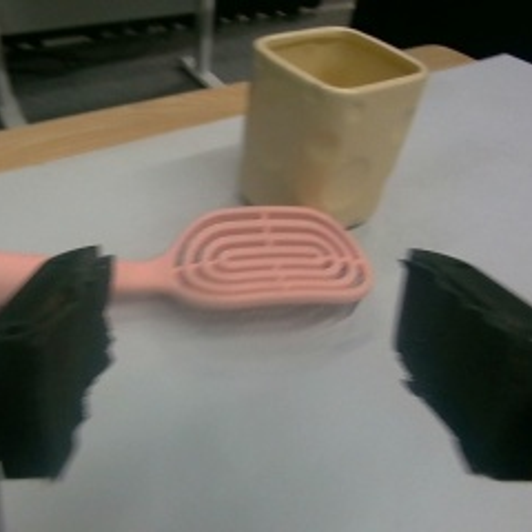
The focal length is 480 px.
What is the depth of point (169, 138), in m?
0.412
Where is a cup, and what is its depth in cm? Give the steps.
Position in the image: (307, 140)
Edge pixels: (248, 104), (404, 140)
Span in pixels = √((404 − 248)² + (140 − 104)²) = 160 px
Physical span ≈ 9.7 cm
Distance = focal length × physical span / span in pixels = 480 × 9.7 / 160 = 29.1 cm
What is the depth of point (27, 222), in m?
0.325
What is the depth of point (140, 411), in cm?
23.4
